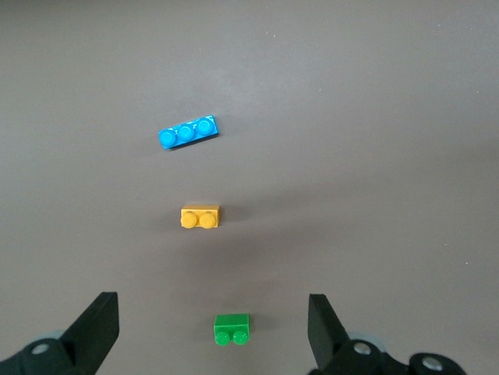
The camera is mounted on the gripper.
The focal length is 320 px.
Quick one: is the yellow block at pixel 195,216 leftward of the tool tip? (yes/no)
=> yes
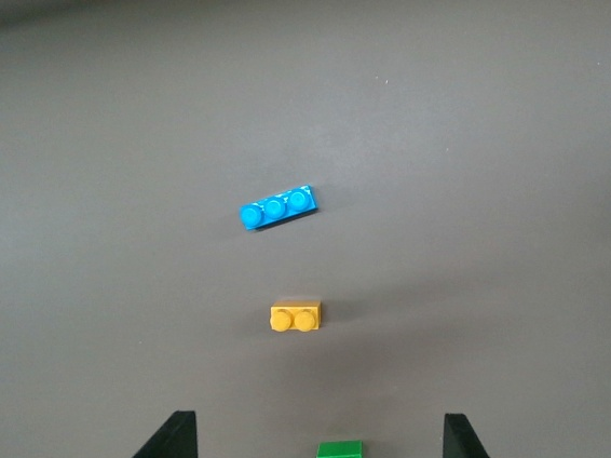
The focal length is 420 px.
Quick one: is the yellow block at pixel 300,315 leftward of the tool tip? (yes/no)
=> yes
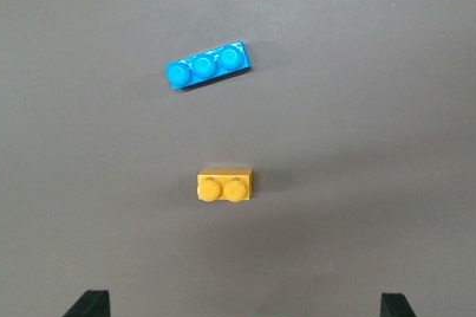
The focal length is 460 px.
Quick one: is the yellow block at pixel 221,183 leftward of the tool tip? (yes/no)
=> yes
